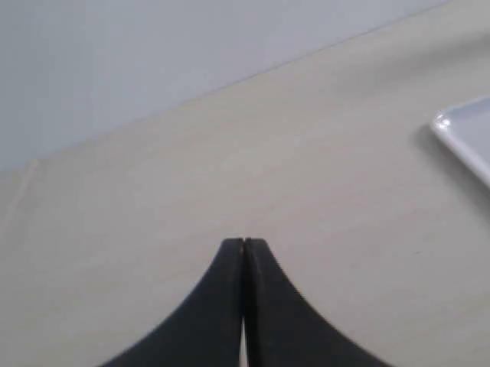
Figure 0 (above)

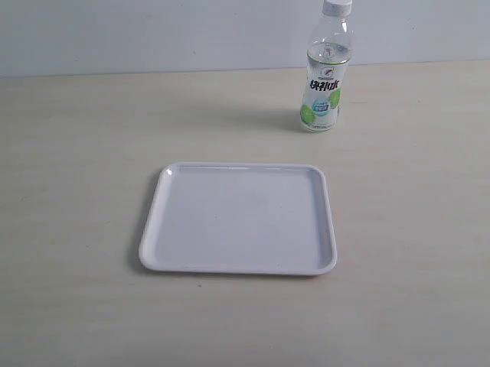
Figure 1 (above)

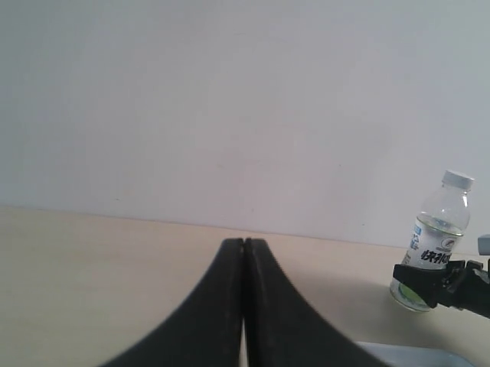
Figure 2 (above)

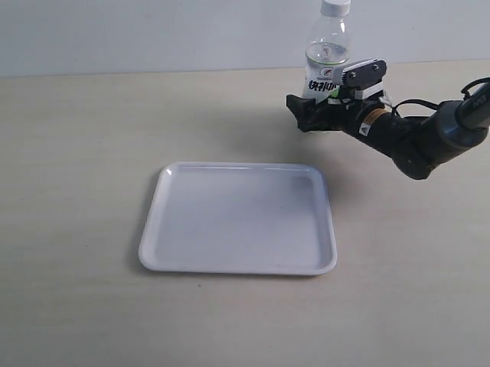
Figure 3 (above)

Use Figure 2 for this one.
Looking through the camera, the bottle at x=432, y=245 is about 48.5 cm away.
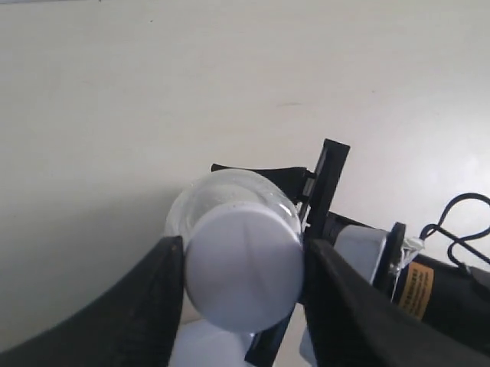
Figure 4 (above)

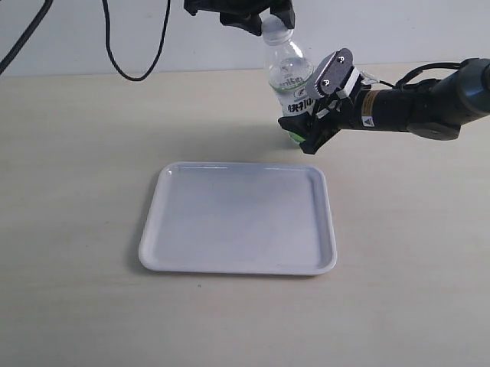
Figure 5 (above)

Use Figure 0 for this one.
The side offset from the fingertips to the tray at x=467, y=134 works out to 20.8 cm to the right.
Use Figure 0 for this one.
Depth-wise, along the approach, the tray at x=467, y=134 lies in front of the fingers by 24.4 cm.
